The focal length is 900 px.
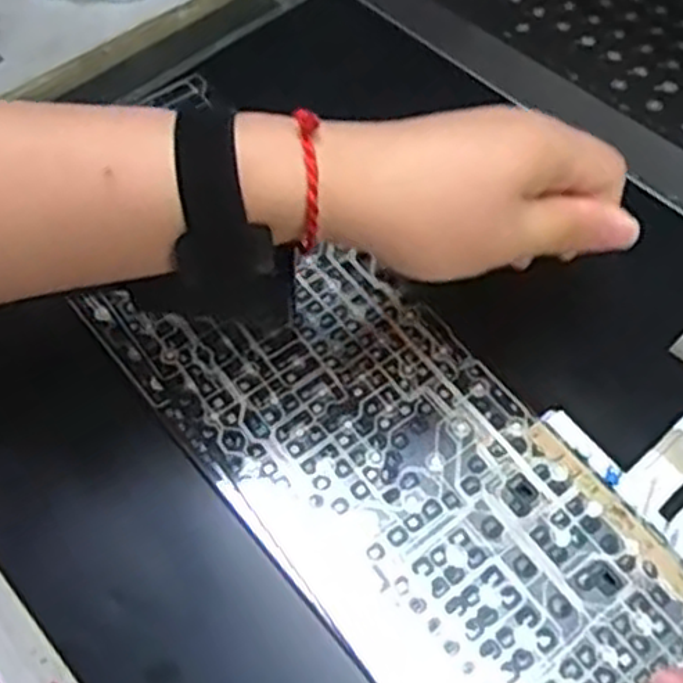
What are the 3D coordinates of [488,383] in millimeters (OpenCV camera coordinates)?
(66, 17, 408)

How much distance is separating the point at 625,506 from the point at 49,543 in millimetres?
234

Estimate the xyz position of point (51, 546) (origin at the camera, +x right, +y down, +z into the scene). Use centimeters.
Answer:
(-11.6, 8.0, 37.4)

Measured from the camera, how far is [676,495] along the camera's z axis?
0.383 meters

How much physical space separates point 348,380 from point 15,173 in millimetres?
175

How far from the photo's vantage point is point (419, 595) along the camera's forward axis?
0.363 metres

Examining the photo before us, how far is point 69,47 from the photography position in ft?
1.755

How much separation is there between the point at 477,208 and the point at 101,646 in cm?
21.5

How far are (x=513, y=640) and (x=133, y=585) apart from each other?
147 millimetres

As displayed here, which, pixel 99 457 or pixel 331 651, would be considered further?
pixel 99 457

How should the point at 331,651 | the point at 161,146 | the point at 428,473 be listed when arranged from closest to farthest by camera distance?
the point at 161,146
the point at 331,651
the point at 428,473

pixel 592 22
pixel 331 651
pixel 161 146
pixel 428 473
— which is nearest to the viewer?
pixel 161 146

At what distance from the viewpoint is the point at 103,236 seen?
1.059 ft

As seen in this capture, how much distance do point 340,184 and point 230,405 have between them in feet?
0.434

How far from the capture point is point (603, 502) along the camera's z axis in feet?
1.250

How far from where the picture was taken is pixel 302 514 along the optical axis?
0.378 m

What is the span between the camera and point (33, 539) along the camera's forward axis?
37.6 centimetres

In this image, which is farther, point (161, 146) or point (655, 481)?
point (655, 481)

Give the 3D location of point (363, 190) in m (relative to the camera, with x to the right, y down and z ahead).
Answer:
(0.008, -0.054, 0.313)

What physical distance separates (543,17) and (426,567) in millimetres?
352

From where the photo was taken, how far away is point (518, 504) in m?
0.380

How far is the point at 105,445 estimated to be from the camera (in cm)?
39.6
